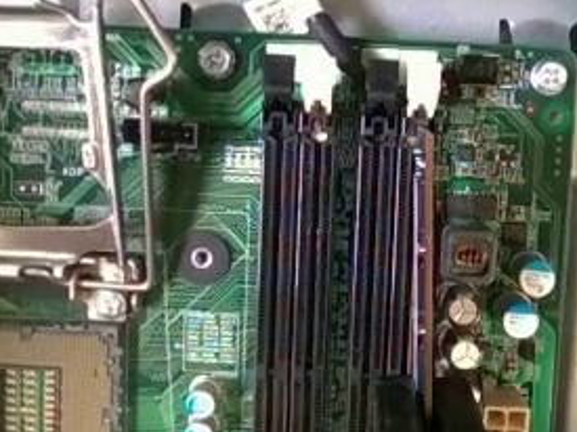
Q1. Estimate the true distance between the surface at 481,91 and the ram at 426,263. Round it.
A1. 4 centimeters

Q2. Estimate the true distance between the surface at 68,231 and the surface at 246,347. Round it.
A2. 5 centimeters

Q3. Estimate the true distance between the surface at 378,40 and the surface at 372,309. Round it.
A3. 6 centimeters

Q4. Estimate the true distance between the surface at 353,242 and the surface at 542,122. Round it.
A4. 5 centimeters

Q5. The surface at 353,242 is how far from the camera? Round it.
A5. 18 centimeters

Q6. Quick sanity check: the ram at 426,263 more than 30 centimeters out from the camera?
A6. no

